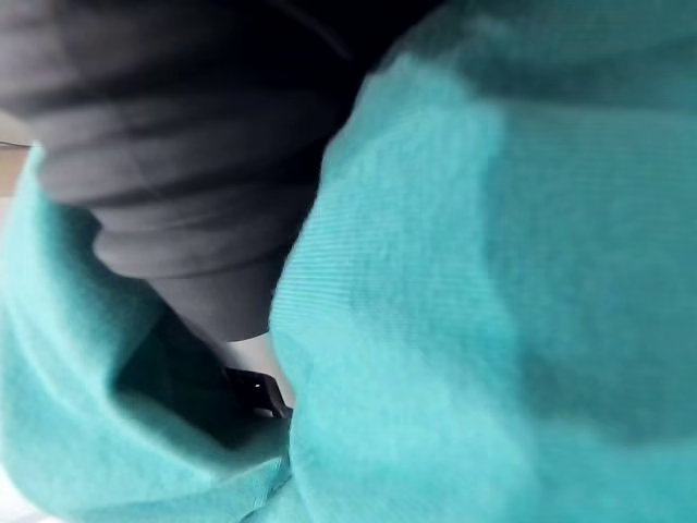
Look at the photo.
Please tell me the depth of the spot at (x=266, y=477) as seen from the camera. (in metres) around 0.084 m
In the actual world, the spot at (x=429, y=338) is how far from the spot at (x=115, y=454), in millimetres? around 85 mm
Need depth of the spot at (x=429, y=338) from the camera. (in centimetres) around 4.7 cm
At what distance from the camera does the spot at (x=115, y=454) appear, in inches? around 3.2 in
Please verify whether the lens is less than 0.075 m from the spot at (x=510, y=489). yes
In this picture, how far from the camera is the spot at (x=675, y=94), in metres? around 0.034 m
